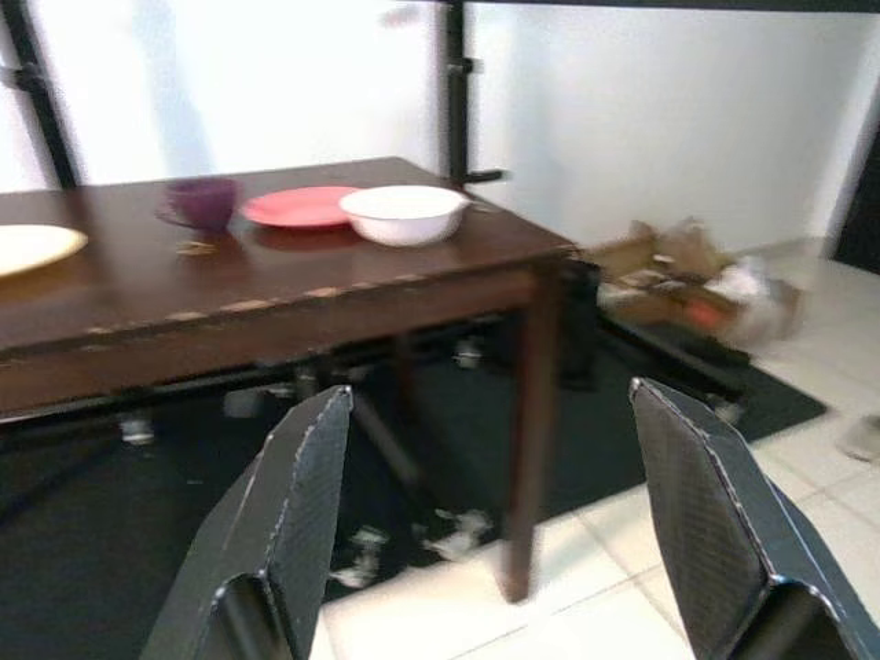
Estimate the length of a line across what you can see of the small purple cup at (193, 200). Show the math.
Real span ≈ 8.3 cm
Endpoints: (165, 196), (234, 208)
Apparent span = √((234 − 165)² + (208 − 196)²) = 70 px
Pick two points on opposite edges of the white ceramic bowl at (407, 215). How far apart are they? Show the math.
Real span ≈ 13.2 cm
Endpoints: (348, 215), (459, 215)
Apparent span = 459 − 348 = 111 px
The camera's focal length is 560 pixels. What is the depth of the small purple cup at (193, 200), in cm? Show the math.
Distance from the camera = focal length × real span ÷ apparent span = 560 × 8.3 ÷ 70 = 66.4 cm
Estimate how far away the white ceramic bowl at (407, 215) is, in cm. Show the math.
Distance from the camera = focal length × real span ÷ apparent span = 560 × 13.2 ÷ 111 = 66.6 cm
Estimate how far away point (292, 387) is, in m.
1.370
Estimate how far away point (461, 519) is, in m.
0.982
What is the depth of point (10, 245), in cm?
65.9
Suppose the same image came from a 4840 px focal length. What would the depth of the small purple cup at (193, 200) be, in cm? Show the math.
Distance from the camera = focal length × real span ÷ apparent span = 4840 × 8.3 ÷ 70 = 573.9 cm
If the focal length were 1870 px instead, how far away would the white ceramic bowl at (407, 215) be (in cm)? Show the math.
Distance from the camera = focal length × real span ÷ apparent span = 1870 × 13.2 ÷ 111 = 222.4 cm
